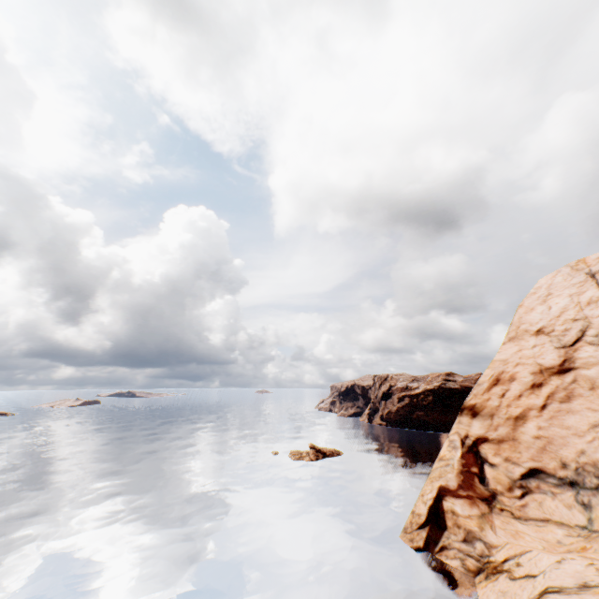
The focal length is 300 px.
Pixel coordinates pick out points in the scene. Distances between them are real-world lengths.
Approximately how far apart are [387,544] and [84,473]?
45389 mm

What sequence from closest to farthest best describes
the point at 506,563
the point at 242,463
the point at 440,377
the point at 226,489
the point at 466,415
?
the point at 506,563, the point at 466,415, the point at 226,489, the point at 242,463, the point at 440,377

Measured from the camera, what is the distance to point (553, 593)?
14977mm

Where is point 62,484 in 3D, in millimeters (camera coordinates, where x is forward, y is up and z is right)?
(40875, -25228, -32381)

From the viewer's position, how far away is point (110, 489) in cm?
3922

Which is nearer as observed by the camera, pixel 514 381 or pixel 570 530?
pixel 570 530

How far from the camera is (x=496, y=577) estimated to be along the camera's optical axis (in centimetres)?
2000

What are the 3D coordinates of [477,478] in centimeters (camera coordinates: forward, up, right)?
(2992, -1791, 1781)

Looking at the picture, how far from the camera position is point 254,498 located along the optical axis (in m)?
36.1

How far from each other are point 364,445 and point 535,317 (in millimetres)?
44199

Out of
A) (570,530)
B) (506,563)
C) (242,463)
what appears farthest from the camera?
(242,463)

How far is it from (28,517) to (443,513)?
41429mm

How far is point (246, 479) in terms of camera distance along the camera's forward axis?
140 ft

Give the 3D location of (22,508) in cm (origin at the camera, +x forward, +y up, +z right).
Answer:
(3331, -2327, -3076)

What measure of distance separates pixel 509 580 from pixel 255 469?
3637 centimetres

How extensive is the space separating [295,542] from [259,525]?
187 inches

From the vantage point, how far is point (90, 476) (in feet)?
144

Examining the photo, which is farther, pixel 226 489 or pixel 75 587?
pixel 226 489

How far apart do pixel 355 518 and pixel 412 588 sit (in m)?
10.7

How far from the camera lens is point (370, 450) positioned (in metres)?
59.9

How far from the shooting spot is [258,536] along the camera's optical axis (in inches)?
1078

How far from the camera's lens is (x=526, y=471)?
28.2m

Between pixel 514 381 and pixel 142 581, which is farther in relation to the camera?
pixel 514 381
